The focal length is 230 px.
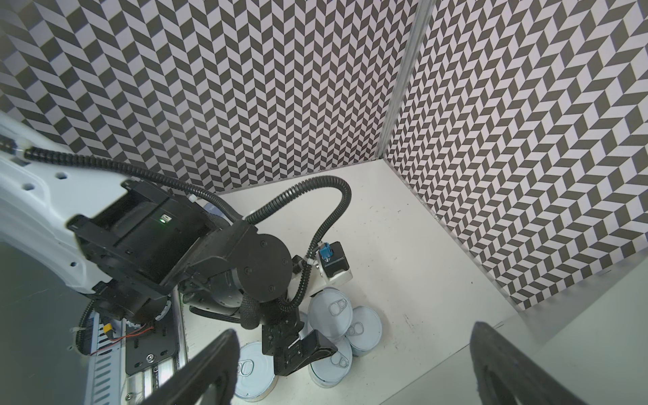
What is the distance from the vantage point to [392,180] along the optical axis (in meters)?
0.829

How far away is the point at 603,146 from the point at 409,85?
511mm

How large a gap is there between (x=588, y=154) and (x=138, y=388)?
2.881 ft

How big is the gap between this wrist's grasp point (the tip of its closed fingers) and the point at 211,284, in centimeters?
15.4

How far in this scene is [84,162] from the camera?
0.641 ft

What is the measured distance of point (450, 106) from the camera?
0.645m

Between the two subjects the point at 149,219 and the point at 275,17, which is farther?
the point at 275,17

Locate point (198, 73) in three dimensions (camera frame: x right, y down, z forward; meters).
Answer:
(-0.319, -0.280, 0.482)

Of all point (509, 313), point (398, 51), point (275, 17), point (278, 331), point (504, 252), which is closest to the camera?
point (278, 331)

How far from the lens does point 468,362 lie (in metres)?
0.361

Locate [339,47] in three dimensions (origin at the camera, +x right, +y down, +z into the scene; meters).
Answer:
(-0.021, -0.410, 0.593)

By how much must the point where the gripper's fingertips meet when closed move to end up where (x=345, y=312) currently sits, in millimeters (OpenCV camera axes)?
(-3, 107, 290)

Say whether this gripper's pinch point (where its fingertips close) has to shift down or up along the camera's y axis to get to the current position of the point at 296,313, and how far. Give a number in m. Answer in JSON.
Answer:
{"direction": "down", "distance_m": 0.068}

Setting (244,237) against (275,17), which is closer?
(244,237)

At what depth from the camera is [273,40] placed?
50.9 centimetres

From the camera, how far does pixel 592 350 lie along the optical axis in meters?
0.165

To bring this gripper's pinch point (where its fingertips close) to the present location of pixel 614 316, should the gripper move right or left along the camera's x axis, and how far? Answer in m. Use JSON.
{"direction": "right", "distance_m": 0.223}

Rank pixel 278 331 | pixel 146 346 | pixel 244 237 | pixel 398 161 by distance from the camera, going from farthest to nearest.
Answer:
pixel 398 161 → pixel 146 346 → pixel 278 331 → pixel 244 237

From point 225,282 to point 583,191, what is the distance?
0.628 metres

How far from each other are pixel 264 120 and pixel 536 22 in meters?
0.639

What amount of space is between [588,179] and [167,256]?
2.228 ft

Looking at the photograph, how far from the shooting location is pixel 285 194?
0.705 ft

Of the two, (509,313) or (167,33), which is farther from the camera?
(509,313)

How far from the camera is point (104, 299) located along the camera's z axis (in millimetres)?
315

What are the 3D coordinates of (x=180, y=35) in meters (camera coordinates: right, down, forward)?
(-0.319, -0.319, 0.431)

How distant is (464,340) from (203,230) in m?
0.544

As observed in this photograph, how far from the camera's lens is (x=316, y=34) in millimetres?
546
